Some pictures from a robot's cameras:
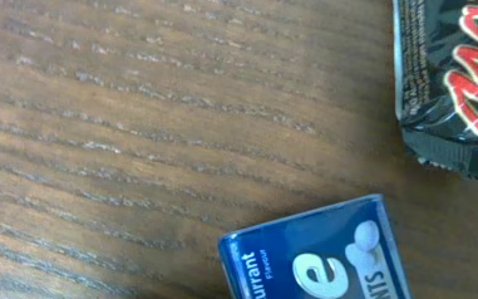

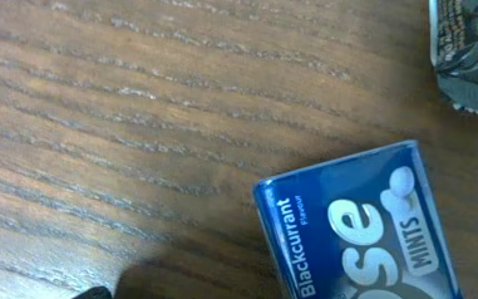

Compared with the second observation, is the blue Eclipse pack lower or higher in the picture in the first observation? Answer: lower
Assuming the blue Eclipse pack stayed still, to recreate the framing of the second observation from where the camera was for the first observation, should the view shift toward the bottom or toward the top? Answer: toward the bottom
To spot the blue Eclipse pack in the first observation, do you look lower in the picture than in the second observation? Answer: yes
